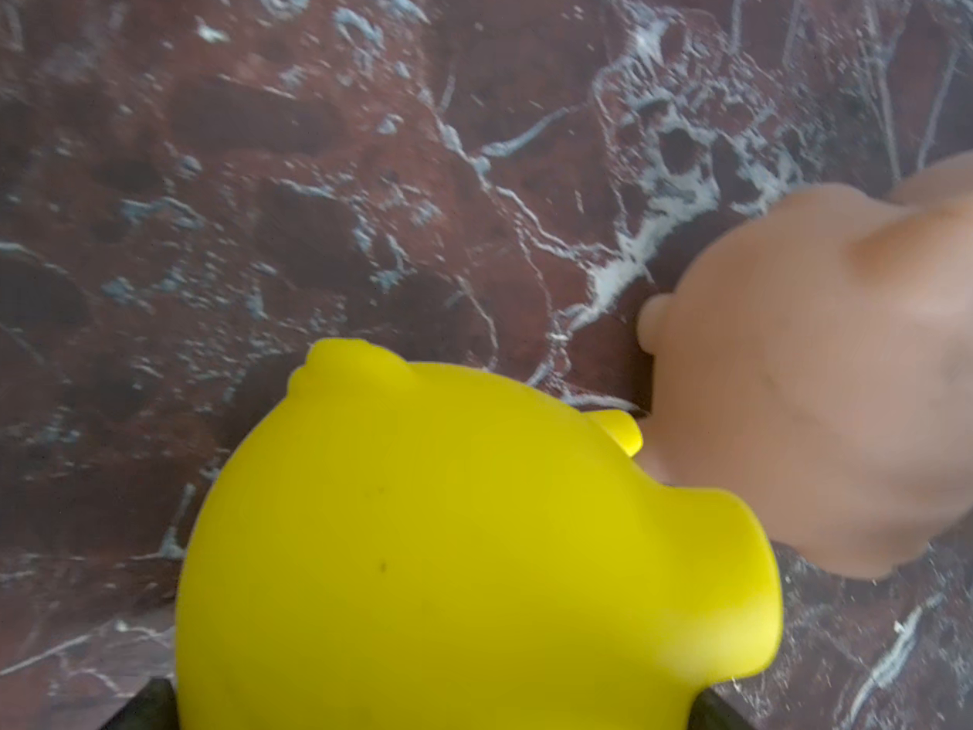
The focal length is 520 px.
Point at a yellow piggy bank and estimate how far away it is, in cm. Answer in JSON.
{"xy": [459, 611], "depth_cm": 7.1}
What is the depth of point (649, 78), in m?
0.232
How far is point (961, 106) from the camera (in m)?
0.351
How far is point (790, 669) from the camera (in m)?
0.272
